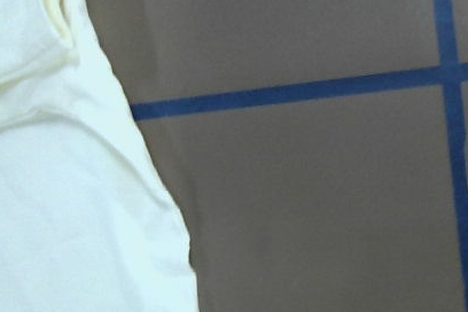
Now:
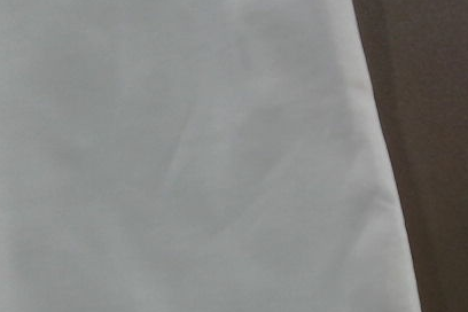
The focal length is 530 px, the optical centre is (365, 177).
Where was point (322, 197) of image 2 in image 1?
out of view
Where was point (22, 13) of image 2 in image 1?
out of view
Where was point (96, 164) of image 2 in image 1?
out of view
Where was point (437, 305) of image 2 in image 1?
out of view
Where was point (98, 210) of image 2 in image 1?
out of view
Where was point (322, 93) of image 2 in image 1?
out of view
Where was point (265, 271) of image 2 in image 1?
out of view
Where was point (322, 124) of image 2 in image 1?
out of view
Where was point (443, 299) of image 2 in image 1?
out of view
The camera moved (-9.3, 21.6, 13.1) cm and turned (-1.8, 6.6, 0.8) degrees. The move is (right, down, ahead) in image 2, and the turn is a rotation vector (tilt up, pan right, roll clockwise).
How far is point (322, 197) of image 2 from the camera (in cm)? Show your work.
In image 1: out of view, so can't triangulate
Depth by eye ≈ 14.5 cm
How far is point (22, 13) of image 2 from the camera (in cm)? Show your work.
In image 1: out of view, so can't triangulate
Depth by eye ≈ 14.9 cm
